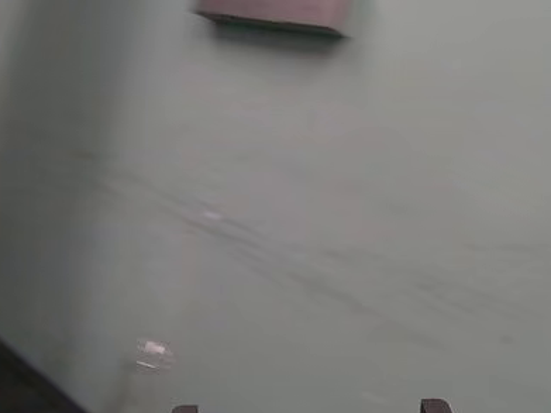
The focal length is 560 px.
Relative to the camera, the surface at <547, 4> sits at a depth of 60.3 cm.
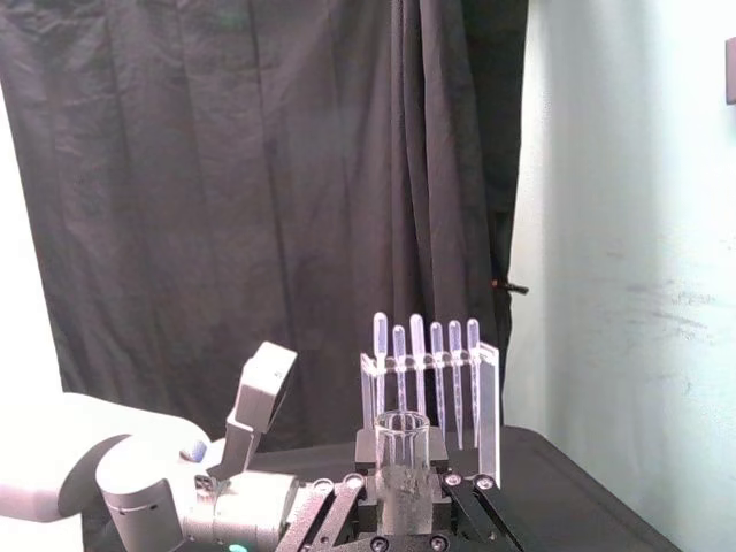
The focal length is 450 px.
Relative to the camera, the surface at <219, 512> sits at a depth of 33.1 cm.
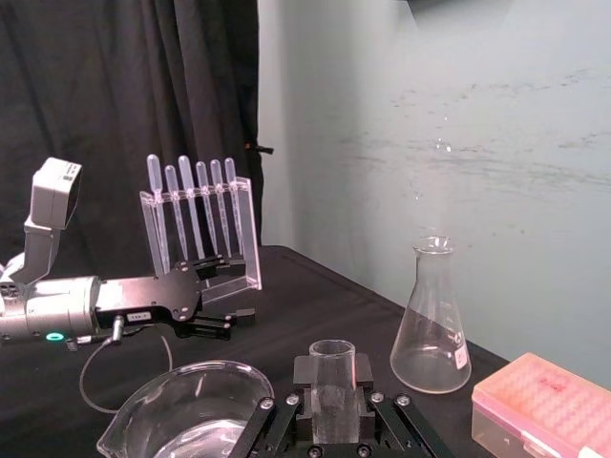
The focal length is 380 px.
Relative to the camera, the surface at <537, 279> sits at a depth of 65.2 cm.
